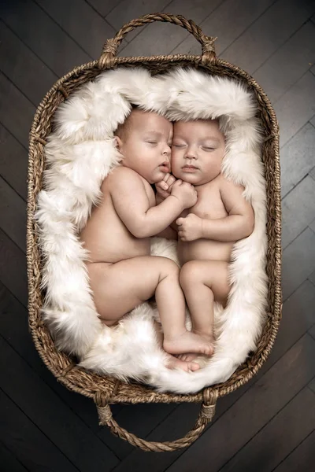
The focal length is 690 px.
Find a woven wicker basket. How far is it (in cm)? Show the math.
Location: (36, 167)
Edge pixels: (143, 448), (156, 13)
Span in the image = √((156 − 143)² + (448 − 13)²) = 435 px
Actual span ≈ 80.5 cm
Depth = focal length × actual span ÷ span in the image = 690 × 80.5 ÷ 435 = 127.7 cm
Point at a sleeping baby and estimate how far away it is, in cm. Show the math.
Location: (135, 231)
Edge pixels: (132, 111), (168, 366)
Span in the image = √((168 − 132)² + (366 − 111)²) = 258 px
Actual span ≈ 49.5 cm
Depth = focal length × actual span ÷ span in the image = 690 × 49.5 ÷ 258 = 132.4 cm
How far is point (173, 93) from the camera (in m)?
1.32
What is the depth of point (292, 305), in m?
1.51
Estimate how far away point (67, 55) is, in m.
1.53
